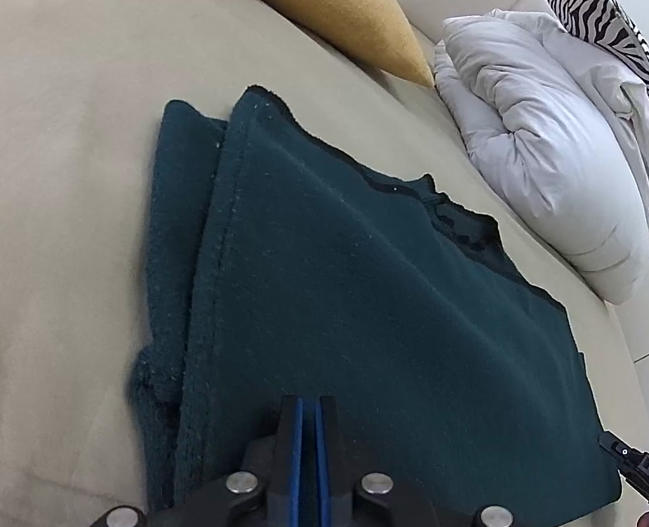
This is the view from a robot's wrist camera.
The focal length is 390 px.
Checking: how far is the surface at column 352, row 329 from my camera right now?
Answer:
0.187 m
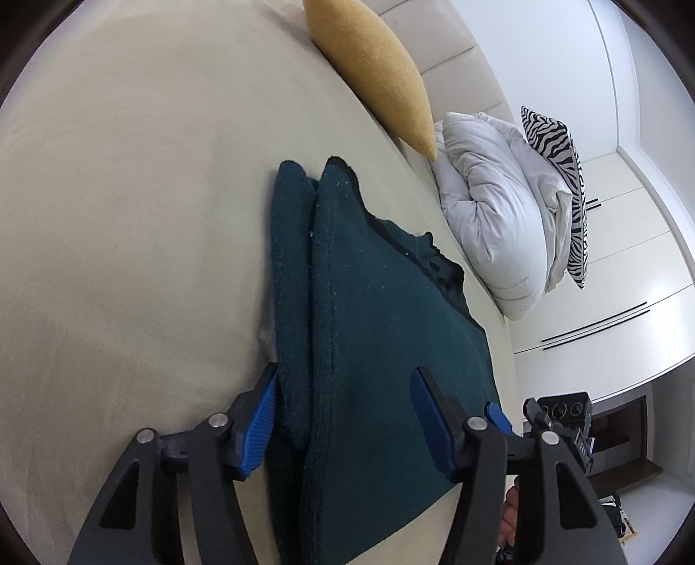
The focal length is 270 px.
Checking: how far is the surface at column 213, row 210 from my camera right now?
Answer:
0.113 m
